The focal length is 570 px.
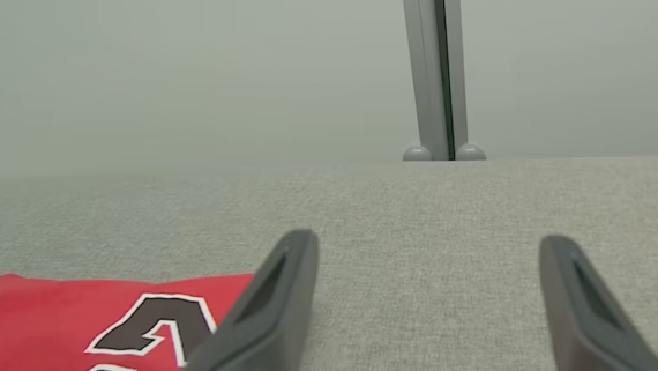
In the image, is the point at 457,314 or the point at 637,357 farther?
the point at 457,314

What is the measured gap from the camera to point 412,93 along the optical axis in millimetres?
703

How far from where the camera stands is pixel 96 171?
0.931 m

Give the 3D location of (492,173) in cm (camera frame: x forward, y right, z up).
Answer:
(40.1, 11.9, 0.9)

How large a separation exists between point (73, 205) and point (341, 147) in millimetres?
370

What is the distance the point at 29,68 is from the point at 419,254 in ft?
2.449

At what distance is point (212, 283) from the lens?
281mm

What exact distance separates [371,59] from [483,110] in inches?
5.94

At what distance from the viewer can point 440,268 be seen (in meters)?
0.298

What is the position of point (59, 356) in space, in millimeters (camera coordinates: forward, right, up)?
(249, -109, -70)

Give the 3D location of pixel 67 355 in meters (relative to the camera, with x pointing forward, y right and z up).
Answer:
(0.248, -0.105, -0.070)

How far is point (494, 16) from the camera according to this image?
2.063 ft

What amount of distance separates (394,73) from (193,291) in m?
0.481

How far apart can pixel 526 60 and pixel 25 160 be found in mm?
767

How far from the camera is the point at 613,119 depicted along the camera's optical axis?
63.7 cm

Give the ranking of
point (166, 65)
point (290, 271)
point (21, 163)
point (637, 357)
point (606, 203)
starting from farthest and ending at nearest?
point (21, 163), point (166, 65), point (606, 203), point (290, 271), point (637, 357)

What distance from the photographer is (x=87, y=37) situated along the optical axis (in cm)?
81.2

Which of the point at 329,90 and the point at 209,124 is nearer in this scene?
the point at 329,90

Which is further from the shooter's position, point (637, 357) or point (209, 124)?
point (209, 124)

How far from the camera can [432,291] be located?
0.927ft

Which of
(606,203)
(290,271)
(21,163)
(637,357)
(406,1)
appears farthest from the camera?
(21,163)

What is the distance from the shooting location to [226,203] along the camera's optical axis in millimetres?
421

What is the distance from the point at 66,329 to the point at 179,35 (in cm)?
56.7
